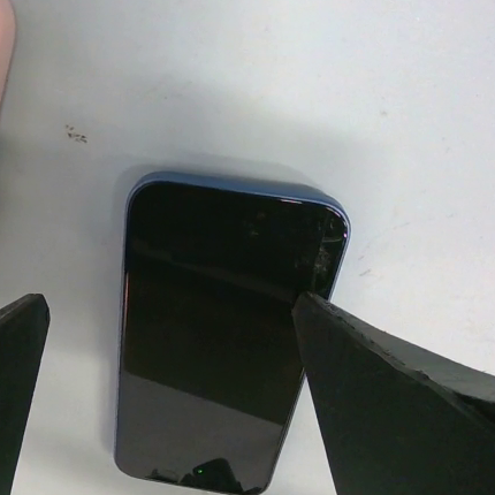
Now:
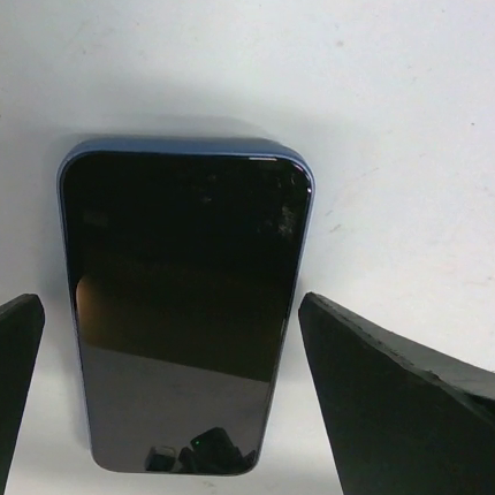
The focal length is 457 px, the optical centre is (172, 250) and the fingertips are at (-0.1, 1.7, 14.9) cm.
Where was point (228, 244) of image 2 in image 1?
[267, 276]
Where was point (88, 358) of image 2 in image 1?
[124, 378]
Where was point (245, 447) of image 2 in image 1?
[250, 481]
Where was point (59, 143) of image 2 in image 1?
[133, 170]
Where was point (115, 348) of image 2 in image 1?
[148, 376]
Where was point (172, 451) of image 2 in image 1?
[174, 476]
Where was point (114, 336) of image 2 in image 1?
[150, 364]
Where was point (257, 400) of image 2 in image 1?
[269, 439]
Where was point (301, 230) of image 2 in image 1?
[334, 270]
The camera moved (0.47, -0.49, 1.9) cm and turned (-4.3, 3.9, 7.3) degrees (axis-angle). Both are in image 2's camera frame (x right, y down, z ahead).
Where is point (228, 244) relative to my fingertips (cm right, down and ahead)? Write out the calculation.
In image 1: (267, 276)
Lens distortion: small
With the camera's turn undone = (267, 276) rotated by (4.3, -3.9, -7.3) degrees = (235, 231)
Parallax in y = 231 - 244 = -13 px
Pixels from centre = 231 - 250 = -19 px
Depth = (focal length × move down - pixels from centre × move ahead) / parallax = (457 × (-0.49) - (-19) × 1.9) / (-13) = (-223.93 - (-36.1)) / (-13) = -187.83 / (-13) = 14.4 cm
Right of the camera = (x - centre x) × depth / focal length = (228 - 172) × 14.4 / 457 = 1.8 cm
Down from the camera = (y - centre y) × depth / focal length = (244 - 250) × 14.4 / 457 = -0.2 cm
From the fingertips = (right, down, depth) - fingertips = (1.8, -0.2, 14.4) - (-0.1, 1.7, 14.9) = (1.9, -1.9, -0.5) cm
If I closed now, would that point be between the fingertips? maybe
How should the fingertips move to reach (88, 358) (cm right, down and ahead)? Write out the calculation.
In image 1: (124, 378)
Lens distortion: small
With the camera's turn undone = (124, 378) rotated by (4.3, -3.9, -7.3) degrees = (108, 350)
Parallax in x = 108 - 88 = 20 px
Pixels from centre = 108 - 172 = -64 px
Depth = (focal length × move right - pixels from centre × move ahead) / parallax = (457 × 0.47 - (-64) × 1.9) / 20 = (214.79 - (-121.6)) / 20 = 336.39 / 20 = 16.8 cm
Right of the camera = (x - centre x) × depth / focal length = (88 - 172) × 16.8 / 457 = -3.1 cm
Down from the camera = (y - centre y) × depth / focal length = (358 - 250) × 16.8 / 457 = 4.0 cm
From the fingertips = (right, down, depth) - fingertips = (-3.1, 4.0, 16.8) - (-0.1, 1.7, 14.9) = (-3.0, 2.3, 1.9) cm
If I closed now, would that point be between the fingertips? no
